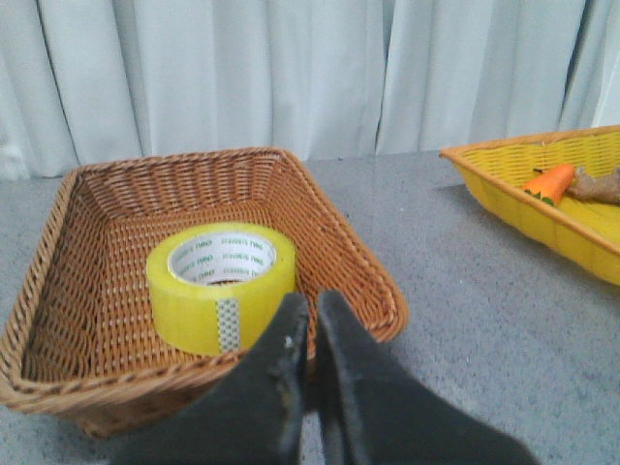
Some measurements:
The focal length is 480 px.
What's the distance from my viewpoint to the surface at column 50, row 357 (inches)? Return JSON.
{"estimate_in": 11.9}
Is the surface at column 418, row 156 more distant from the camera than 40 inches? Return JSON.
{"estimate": false}
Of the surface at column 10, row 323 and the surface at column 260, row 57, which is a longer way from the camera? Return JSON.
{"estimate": "surface at column 260, row 57"}
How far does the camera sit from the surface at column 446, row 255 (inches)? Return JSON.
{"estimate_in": 19.5}
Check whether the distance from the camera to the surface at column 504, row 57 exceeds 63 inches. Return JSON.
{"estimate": false}
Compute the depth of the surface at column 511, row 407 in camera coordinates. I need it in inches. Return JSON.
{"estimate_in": 12.8}
